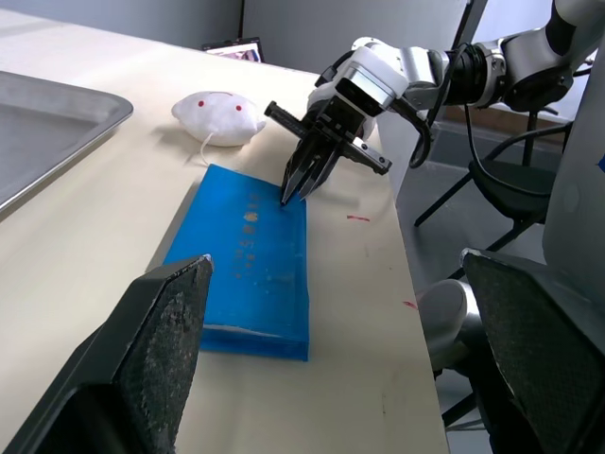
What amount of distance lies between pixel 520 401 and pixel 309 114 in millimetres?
292

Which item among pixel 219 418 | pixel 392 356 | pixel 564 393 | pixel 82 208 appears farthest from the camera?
pixel 82 208

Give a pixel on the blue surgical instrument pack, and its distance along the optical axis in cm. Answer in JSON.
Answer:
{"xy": [248, 266], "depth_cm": 22.9}

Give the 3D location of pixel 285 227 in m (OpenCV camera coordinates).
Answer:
(-0.013, 0.001, 0.269)

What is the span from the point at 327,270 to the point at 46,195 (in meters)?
0.21

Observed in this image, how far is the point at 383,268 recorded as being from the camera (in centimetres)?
26.1

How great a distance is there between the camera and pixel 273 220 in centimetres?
27.3

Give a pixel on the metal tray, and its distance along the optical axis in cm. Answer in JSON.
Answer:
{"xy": [57, 124], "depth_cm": 36.1}

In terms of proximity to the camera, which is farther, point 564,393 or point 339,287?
point 339,287

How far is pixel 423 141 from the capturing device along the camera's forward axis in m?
0.34

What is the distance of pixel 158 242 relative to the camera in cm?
24.1

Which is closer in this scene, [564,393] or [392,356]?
[564,393]

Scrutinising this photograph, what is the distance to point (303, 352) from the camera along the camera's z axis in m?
0.19

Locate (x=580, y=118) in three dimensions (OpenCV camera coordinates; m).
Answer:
(0.175, -0.068, 0.232)

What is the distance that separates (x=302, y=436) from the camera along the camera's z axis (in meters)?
0.16

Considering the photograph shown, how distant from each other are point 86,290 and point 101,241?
43 mm

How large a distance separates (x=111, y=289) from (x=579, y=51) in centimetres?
40.7

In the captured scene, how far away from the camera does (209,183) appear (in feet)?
0.95

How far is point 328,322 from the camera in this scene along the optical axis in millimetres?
214
